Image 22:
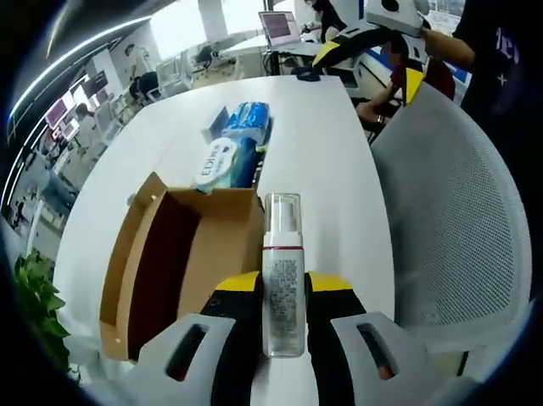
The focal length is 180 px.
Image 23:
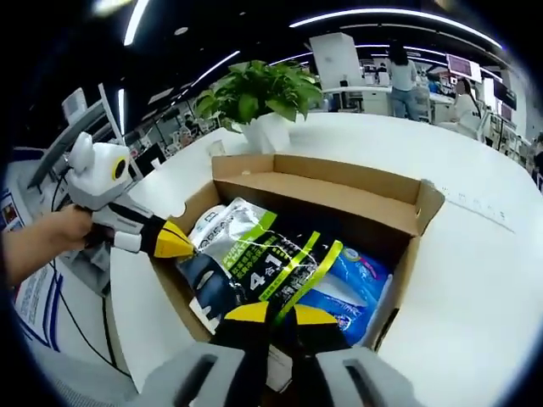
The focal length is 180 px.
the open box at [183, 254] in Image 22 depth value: 27 cm
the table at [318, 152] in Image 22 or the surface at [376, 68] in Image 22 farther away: the surface at [376, 68] in Image 22
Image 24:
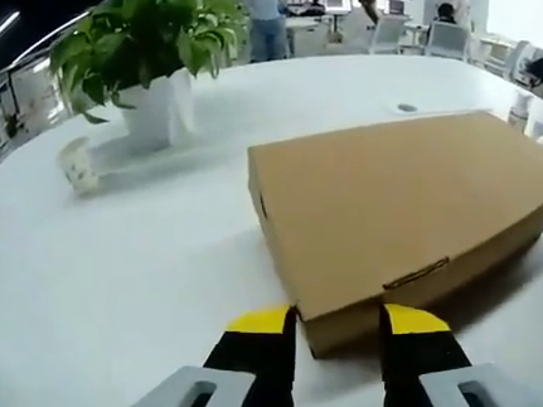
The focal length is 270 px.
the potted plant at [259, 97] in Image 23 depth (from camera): 39 cm
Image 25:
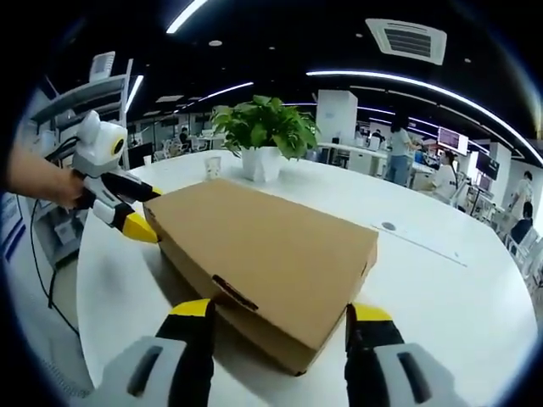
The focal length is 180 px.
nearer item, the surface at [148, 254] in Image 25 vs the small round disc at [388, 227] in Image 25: the surface at [148, 254] in Image 25
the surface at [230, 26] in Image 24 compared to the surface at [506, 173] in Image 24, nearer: the surface at [506, 173] in Image 24
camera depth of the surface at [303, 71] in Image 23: 39 cm
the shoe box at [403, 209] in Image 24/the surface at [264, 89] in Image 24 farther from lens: the surface at [264, 89] in Image 24
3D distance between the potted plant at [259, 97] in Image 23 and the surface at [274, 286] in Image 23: 46 cm
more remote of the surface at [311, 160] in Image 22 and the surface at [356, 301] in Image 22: the surface at [311, 160] in Image 22
